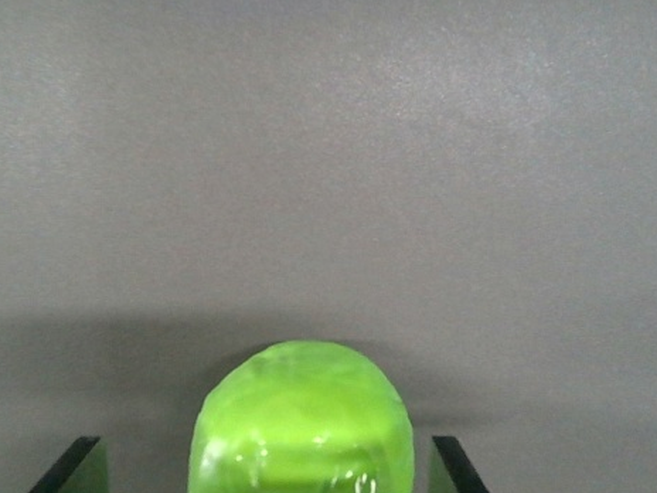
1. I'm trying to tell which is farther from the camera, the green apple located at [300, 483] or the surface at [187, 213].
the surface at [187, 213]
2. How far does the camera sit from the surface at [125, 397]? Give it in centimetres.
21 cm
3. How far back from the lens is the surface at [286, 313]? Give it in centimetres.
21 cm
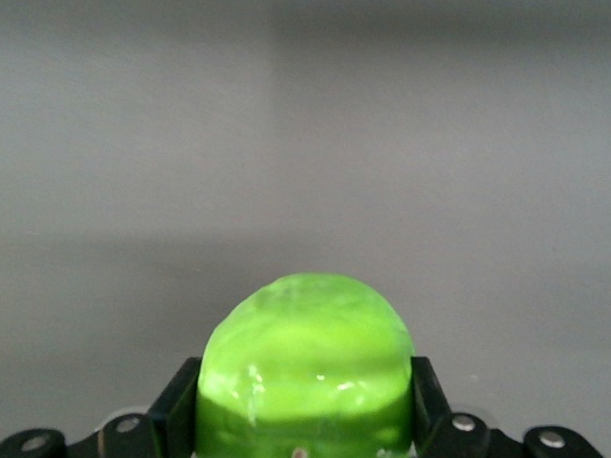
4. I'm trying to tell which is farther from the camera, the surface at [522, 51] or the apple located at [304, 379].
the surface at [522, 51]
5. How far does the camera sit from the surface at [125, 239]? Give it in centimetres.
45 cm
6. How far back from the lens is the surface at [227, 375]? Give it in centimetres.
12 cm
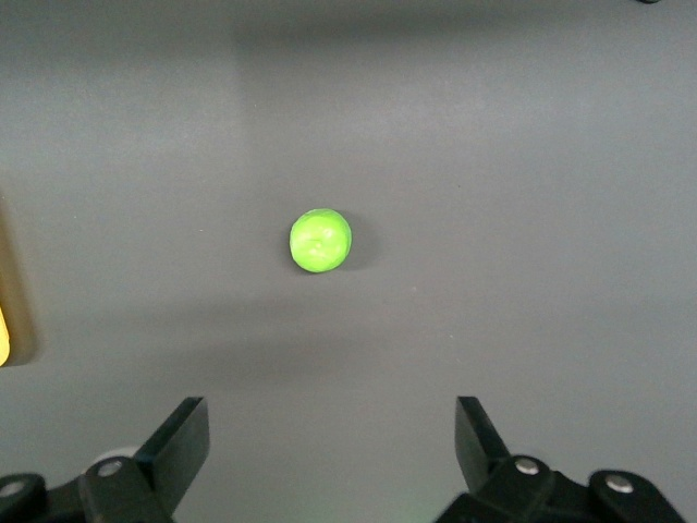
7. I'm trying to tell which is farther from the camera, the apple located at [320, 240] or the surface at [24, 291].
the surface at [24, 291]
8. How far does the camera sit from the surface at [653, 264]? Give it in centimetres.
57 cm
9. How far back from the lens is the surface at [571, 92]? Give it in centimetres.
52 cm
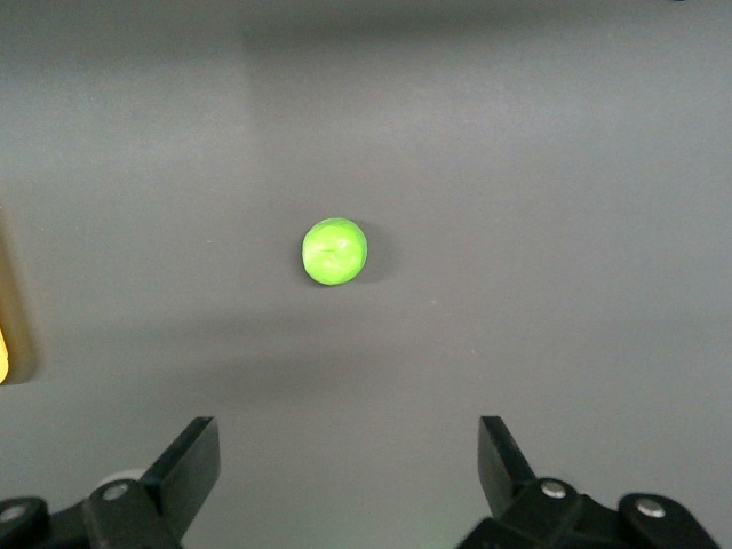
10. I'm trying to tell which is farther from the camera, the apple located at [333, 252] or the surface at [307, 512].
the surface at [307, 512]
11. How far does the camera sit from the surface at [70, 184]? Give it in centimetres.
54 cm
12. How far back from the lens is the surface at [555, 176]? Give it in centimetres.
54 cm
